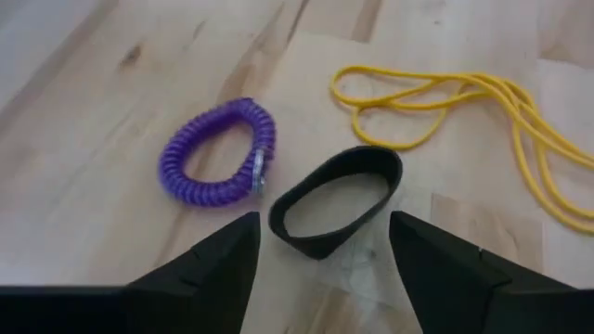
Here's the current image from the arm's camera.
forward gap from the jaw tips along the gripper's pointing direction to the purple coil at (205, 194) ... 13 mm.
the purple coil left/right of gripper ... Left.
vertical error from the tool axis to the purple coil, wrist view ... 5 mm up.
